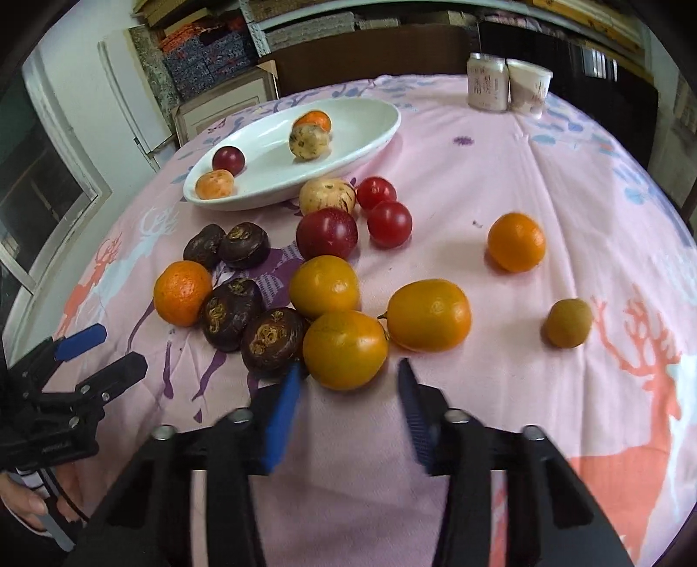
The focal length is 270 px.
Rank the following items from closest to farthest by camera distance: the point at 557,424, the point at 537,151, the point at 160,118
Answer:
the point at 557,424 < the point at 537,151 < the point at 160,118

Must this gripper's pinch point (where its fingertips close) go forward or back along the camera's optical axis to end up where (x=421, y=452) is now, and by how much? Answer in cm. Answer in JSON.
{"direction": "back", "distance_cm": 5.5}

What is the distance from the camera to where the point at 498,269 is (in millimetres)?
149

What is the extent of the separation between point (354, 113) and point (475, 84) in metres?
0.191

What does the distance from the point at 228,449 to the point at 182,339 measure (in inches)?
5.57

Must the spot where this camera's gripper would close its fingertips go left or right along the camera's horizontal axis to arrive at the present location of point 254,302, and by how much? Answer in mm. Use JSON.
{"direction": "left", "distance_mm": 58}

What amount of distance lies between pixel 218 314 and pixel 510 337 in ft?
0.549

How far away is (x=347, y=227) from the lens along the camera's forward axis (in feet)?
0.501

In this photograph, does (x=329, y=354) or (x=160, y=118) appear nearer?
(x=329, y=354)

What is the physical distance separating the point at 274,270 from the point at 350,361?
104 millimetres

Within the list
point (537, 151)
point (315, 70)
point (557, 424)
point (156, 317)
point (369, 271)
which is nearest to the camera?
point (557, 424)

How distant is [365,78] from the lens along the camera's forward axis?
0.834 m

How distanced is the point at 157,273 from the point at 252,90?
1.146 metres

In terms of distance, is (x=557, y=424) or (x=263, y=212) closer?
(x=557, y=424)

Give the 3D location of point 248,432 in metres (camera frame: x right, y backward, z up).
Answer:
(-0.031, -0.070, -0.041)

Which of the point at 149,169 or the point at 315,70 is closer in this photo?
the point at 315,70

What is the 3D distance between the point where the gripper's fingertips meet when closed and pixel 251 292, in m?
0.077

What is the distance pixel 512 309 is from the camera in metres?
0.133

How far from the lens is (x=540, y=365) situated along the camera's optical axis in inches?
4.38

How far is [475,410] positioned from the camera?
10.9cm

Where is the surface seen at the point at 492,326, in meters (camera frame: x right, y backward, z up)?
(0.077, -0.131, -0.016)

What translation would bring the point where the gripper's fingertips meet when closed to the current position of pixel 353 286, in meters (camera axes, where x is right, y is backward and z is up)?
(0.000, -0.007, 0.042)

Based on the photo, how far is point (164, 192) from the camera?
1.097 feet

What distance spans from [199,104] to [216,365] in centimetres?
145.0

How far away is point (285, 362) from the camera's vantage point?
0.127 metres

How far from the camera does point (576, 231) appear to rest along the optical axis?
5.73 inches

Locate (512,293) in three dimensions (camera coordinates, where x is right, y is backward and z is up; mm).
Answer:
(96, -138, 2)
